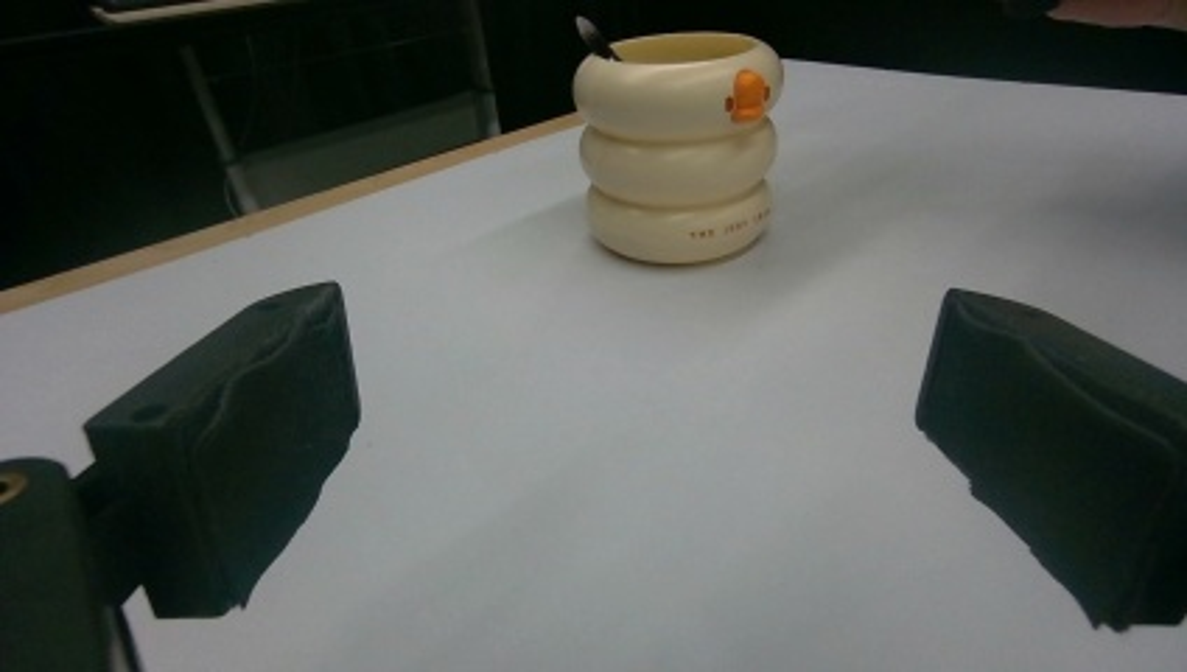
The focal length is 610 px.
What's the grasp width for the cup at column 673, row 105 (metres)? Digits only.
0.097
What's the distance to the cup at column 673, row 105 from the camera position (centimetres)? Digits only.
26.9
